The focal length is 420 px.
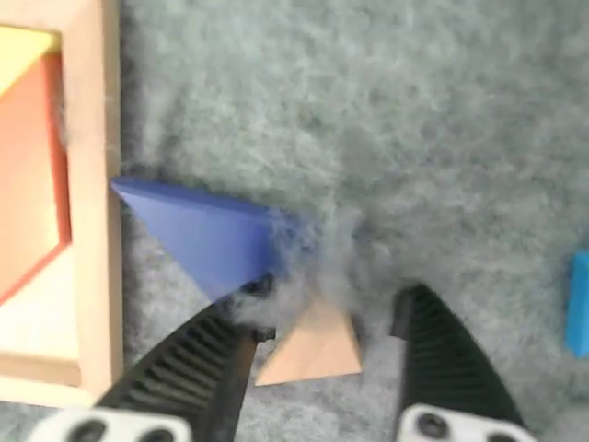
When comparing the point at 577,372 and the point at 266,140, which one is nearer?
the point at 266,140

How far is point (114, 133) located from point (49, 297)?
0.056 meters

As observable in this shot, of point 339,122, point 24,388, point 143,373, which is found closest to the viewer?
point 143,373

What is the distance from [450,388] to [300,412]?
0.241 feet

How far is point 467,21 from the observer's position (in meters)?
0.097

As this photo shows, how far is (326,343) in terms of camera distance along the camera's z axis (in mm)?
123

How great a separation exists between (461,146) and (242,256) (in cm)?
6.4

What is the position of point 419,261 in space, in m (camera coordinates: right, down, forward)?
(0.037, 0.013, 0.120)

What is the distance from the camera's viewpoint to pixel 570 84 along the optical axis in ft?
0.333

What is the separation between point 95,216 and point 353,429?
11.0cm

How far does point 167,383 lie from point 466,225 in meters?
0.086

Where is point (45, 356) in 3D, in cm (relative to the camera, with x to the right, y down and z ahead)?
(-7.8, 4.5, 13.4)

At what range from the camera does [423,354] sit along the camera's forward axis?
3.69 inches

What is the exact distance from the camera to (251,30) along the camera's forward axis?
0.099 metres

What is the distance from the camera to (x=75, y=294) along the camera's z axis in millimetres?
117

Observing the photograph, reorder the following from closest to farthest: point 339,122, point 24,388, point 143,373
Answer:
point 143,373 < point 339,122 < point 24,388

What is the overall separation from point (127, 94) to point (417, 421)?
0.318 feet

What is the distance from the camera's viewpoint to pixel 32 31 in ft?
0.302

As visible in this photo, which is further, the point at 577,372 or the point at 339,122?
the point at 577,372

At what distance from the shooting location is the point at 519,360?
0.434ft

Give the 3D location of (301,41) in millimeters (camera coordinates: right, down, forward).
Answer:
(3, -41, 100)

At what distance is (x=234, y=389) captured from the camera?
9.6cm
